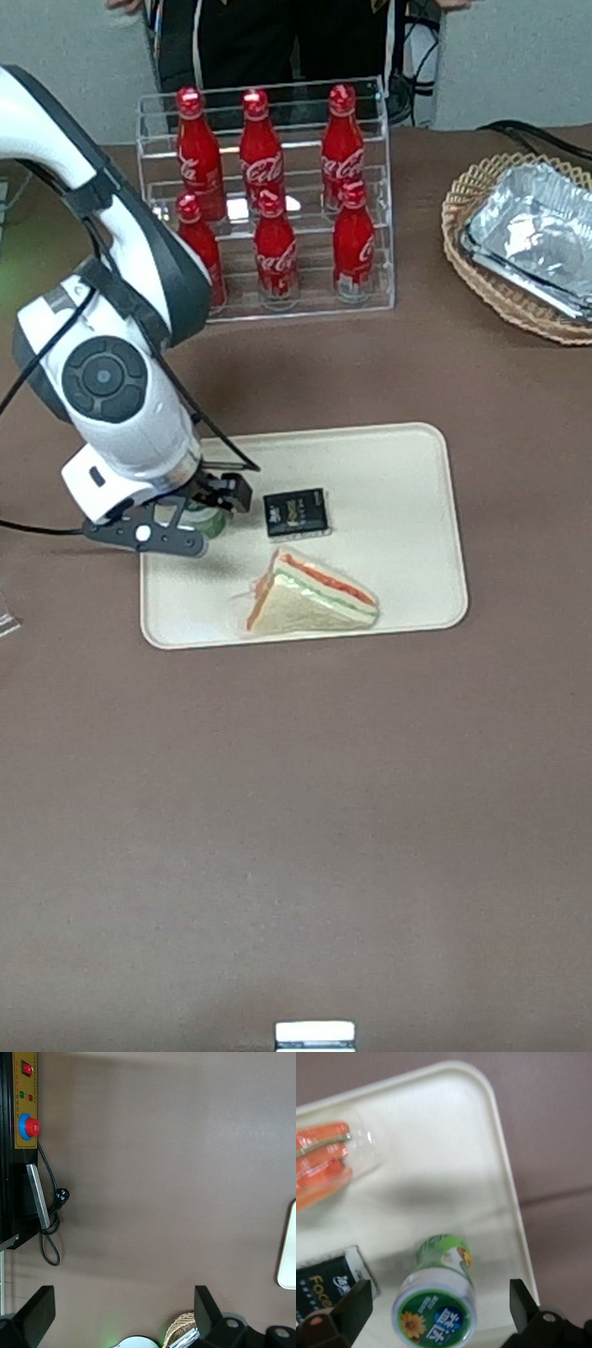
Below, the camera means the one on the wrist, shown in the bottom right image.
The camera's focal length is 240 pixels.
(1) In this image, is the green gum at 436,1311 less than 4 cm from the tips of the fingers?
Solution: yes
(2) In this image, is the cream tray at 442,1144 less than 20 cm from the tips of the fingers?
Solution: yes
